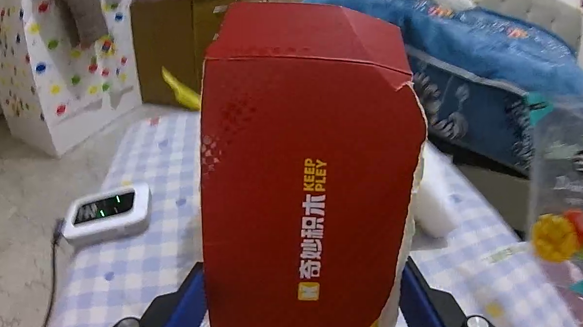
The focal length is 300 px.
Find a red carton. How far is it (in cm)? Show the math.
Location: (312, 126)
Opposite edges: (201, 187), (411, 190)
Size in pixels = √((411 - 201)² + (190 - 187)²) = 210 px
Actual size ≈ 7.1 cm
Distance = focal length · actual size / size in pixels = 300 · 7.1 / 210 = 10.1 cm
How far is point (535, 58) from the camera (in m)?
0.605
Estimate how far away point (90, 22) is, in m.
0.850
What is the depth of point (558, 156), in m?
0.161
